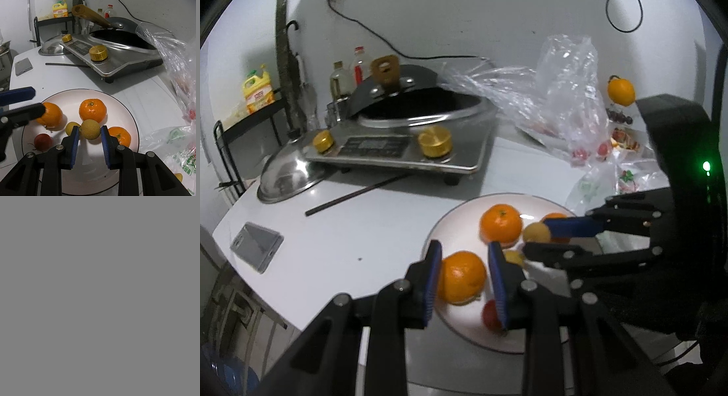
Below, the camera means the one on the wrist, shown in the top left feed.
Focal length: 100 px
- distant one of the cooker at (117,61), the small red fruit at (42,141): the cooker
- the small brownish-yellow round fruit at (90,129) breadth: 0.023 metres
